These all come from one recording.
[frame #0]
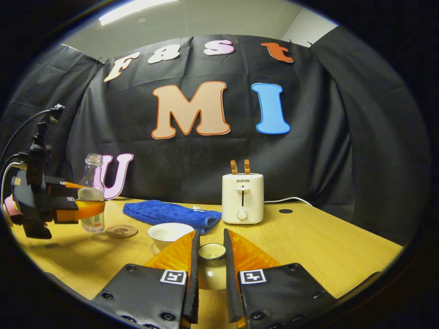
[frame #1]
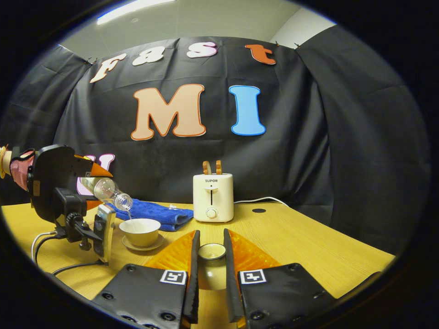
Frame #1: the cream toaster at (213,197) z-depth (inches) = 16.9
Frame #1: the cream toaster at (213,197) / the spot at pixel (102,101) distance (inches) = 37.9
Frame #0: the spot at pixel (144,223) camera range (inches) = 15.5
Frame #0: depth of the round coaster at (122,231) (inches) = 11.7
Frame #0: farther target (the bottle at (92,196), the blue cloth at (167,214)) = blue cloth
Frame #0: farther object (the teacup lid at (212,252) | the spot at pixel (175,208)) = spot at pixel (175,208)
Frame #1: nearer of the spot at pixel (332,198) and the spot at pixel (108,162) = spot at pixel (332,198)
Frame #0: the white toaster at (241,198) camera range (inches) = 16.0
